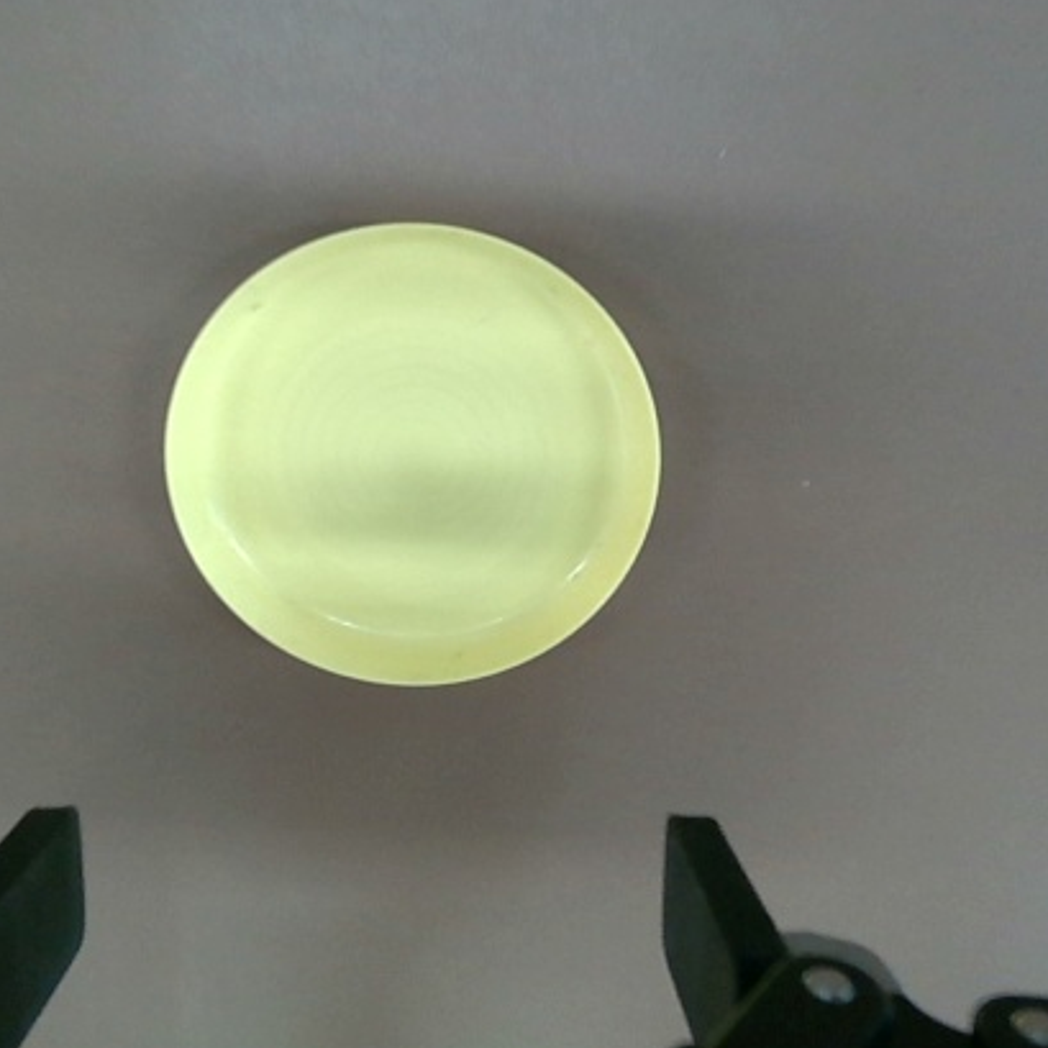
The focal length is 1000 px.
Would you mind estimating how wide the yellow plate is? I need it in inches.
Around 7.4 inches across.

